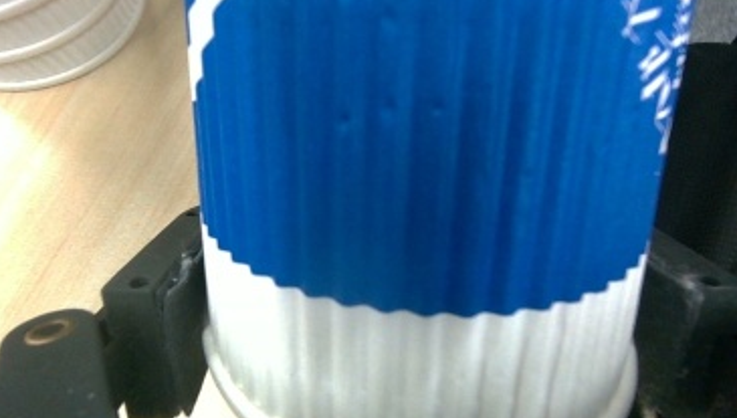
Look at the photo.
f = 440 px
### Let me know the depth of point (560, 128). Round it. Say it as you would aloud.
four centimetres

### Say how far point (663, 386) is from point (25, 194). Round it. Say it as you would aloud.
seventeen centimetres

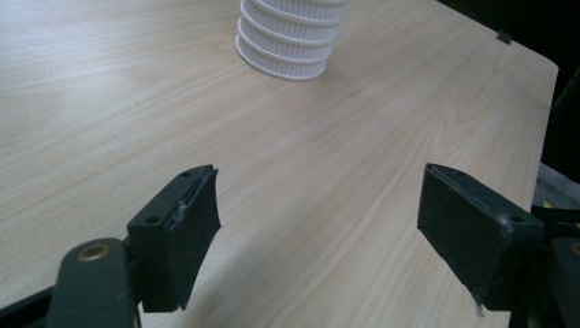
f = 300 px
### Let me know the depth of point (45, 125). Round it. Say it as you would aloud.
fifteen centimetres

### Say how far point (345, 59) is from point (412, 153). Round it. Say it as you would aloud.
twelve centimetres

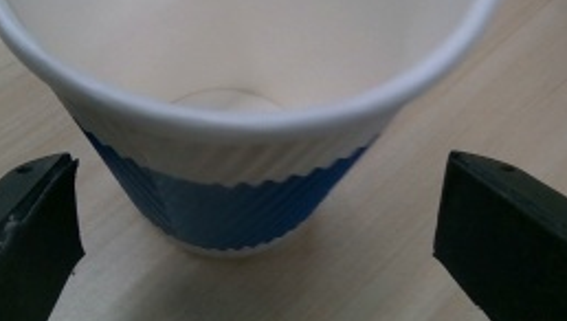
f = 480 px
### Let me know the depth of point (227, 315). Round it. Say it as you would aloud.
thirteen centimetres

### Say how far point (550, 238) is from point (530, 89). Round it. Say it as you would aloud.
thirteen centimetres

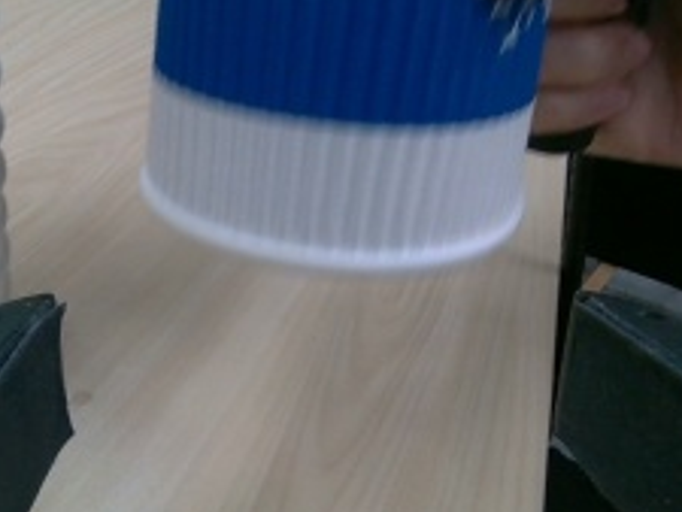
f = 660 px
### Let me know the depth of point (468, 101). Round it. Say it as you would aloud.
ten centimetres

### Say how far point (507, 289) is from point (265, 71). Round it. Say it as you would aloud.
twenty-five centimetres

